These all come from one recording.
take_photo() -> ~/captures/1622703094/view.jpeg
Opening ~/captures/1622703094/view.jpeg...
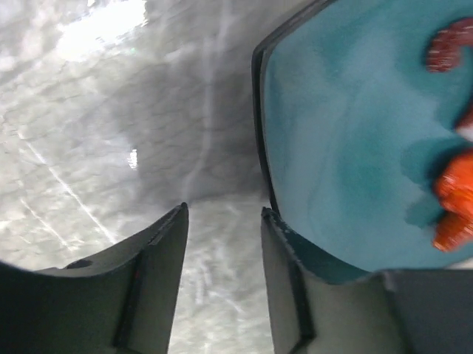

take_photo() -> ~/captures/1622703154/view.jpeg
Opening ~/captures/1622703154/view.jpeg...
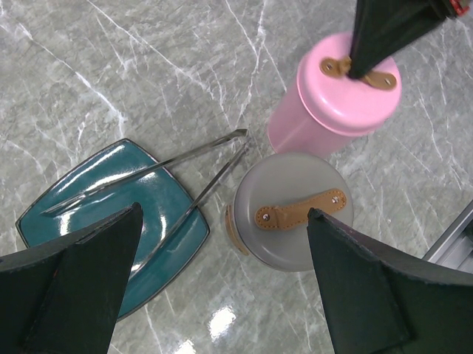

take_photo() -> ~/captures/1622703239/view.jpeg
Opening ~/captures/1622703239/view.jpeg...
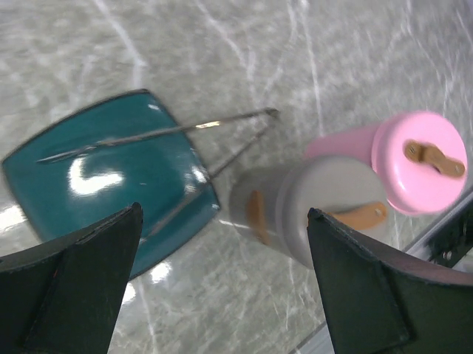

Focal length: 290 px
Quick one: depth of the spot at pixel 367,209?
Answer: 24.9 centimetres
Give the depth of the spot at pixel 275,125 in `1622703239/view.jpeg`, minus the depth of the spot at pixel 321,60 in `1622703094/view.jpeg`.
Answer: 28.4 centimetres
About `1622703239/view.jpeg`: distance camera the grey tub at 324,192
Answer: 23.8 centimetres
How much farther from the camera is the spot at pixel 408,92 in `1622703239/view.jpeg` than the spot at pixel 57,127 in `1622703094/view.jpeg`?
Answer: 37.4 centimetres
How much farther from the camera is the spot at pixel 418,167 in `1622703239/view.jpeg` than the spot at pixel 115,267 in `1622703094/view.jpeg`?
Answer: 20.7 centimetres
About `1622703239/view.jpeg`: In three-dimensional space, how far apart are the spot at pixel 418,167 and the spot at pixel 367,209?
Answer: 7.9 centimetres
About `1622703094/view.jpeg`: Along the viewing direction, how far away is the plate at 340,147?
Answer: 14.7 centimetres
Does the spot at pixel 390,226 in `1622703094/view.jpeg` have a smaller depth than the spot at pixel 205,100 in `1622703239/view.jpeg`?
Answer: yes
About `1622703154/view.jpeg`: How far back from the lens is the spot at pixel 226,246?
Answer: 39.2 centimetres
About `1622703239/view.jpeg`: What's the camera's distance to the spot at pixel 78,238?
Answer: 9.8 centimetres
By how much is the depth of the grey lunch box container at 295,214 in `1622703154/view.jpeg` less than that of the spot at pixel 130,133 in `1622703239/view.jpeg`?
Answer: 8.6 centimetres
